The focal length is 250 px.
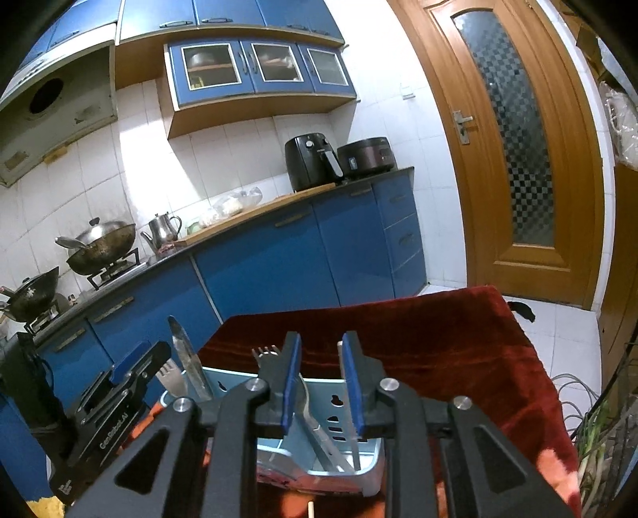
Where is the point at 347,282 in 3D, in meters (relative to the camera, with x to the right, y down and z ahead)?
(0.121, 0.026, 1.050)

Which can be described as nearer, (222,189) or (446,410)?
(446,410)

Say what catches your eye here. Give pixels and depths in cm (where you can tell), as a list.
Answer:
- holder [235, 376]: 20.1 cm
- thin pale utensil [349, 423]
- steel fork [265, 355]
- red cloth [439, 339]: 29.8 cm
- air fryer [311, 159]: 106.9 cm

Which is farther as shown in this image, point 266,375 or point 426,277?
point 426,277

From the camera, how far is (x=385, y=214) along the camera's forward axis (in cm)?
116.9

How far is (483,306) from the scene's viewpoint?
0.311 m

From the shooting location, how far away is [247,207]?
0.948 metres

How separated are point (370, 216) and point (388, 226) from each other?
0.491ft

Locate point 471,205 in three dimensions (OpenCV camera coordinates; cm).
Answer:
(80.8, -38.2, 108.3)

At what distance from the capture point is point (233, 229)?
0.702 m

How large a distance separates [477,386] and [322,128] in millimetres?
1692

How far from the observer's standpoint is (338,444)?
20.1 centimetres

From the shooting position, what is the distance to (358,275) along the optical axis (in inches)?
42.78

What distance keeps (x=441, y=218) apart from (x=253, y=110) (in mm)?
1204

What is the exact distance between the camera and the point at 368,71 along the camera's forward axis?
107.5cm

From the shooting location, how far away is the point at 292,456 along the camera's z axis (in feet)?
0.395

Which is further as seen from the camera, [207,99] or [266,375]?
[207,99]

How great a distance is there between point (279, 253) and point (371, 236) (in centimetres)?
49.2
